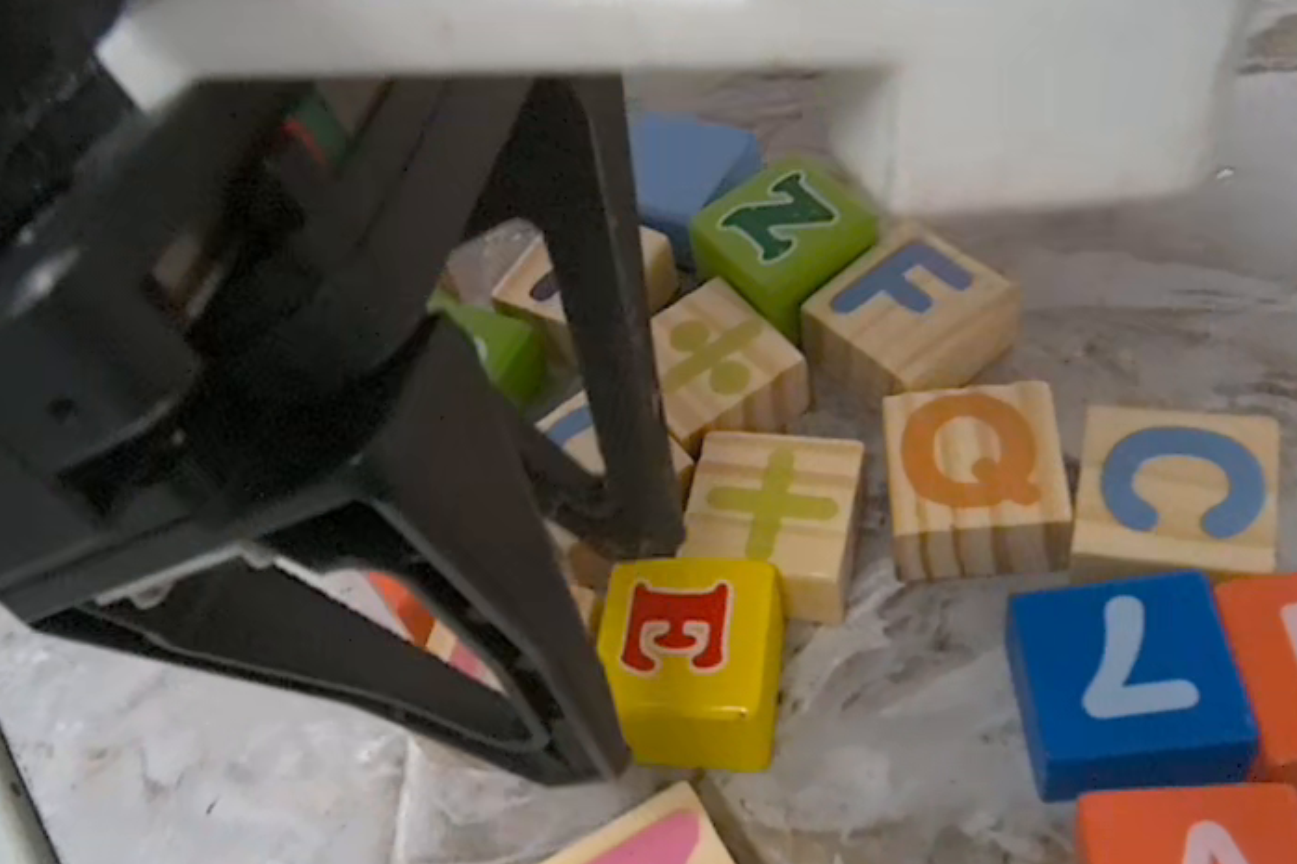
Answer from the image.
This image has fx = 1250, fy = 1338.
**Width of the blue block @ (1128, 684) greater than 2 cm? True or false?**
True.

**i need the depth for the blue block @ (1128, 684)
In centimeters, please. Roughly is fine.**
19 cm.

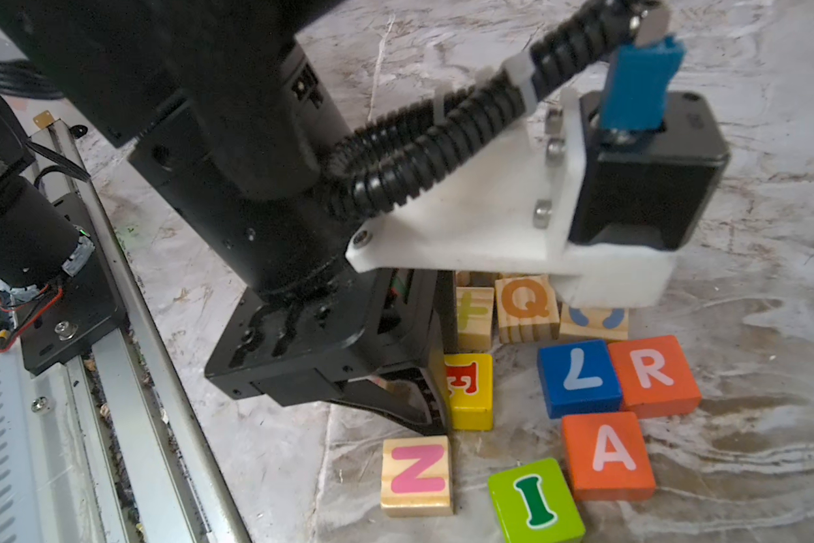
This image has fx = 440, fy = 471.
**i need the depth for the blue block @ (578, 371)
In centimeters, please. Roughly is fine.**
20 cm.

